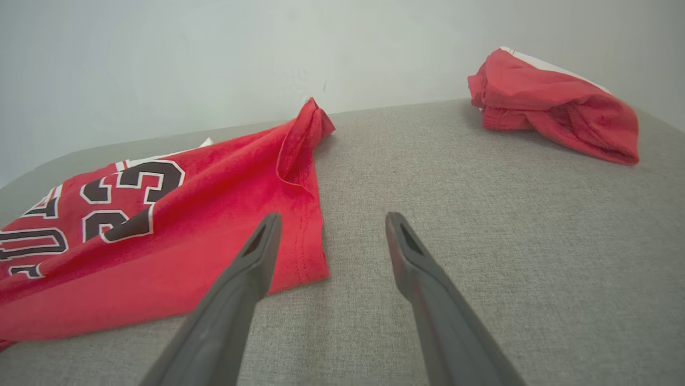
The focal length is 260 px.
Which object has the greater depth, the point at [585, 305] or the jersey @ [161, 230]?
jersey @ [161, 230]
Roughly how far is the jersey @ [161, 230] from the point at [319, 269] in the actual scene in cm? A rough figure will do. Number only.
14
Let me know the depth of the point at [197, 77]. (Unit: cm) A rough figure will do. Number only.
53
Please tell me the depth of the point at [413, 114] as seen from the camera. (Unit: cm) A rough figure will do. Number only.
34
Determine whether the point at [356, 146] is located at a distance greater than 60 centimeters from the camera. Reply YES or NO.
NO
Could you check if the point at [167, 66] is closer to the camera than 30 centimeters? Reply YES or NO.
NO
Between the point at [319, 269] and the point at [302, 76], which is further from where the shot was taken?
point at [302, 76]
